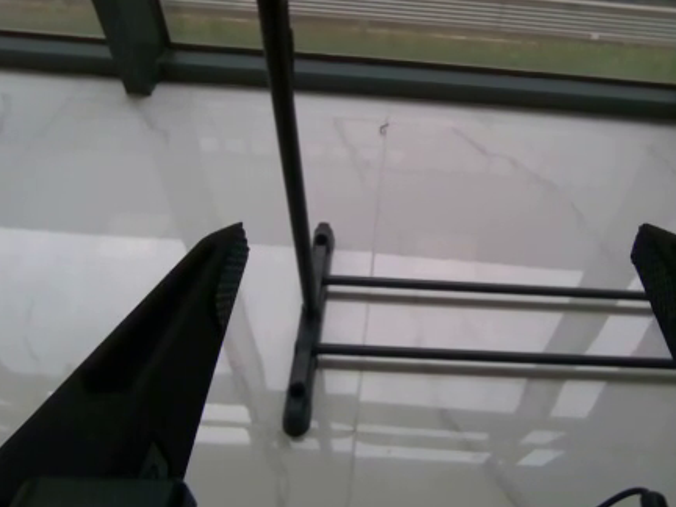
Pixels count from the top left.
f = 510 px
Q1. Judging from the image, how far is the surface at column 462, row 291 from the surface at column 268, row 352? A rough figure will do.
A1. ~36 centimetres

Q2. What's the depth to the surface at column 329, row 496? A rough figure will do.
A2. I'd estimate 72 centimetres.

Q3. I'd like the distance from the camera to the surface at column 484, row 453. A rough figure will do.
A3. About 75 centimetres from the camera.

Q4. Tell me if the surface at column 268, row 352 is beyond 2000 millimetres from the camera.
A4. no

